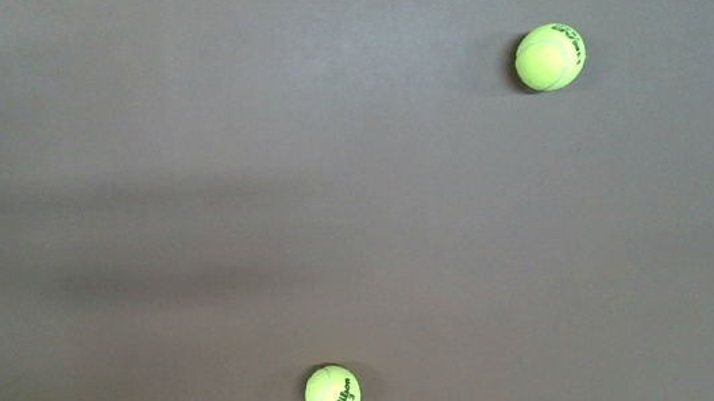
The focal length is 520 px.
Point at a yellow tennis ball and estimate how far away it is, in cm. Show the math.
Position in the image: (551, 53)
Edges: (550, 24), (550, 89)
Apparent span = 89 − 24 = 65 px
Actual span ≈ 6.4 cm
Distance = focal length × actual span ÷ apparent span = 520 × 6.4 ÷ 65 = 51.2 cm
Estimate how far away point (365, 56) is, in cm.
57.5
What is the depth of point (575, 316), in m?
0.658
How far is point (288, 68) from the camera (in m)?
0.577
